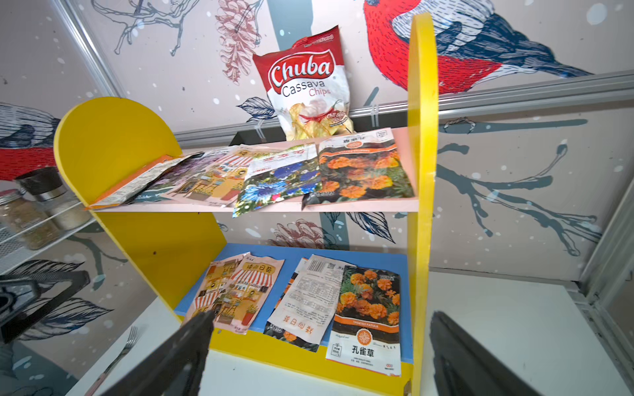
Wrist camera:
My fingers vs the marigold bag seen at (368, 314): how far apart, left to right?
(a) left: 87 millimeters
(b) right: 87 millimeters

(b)

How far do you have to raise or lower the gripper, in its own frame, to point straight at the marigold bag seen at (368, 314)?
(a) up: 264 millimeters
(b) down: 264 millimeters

(b)

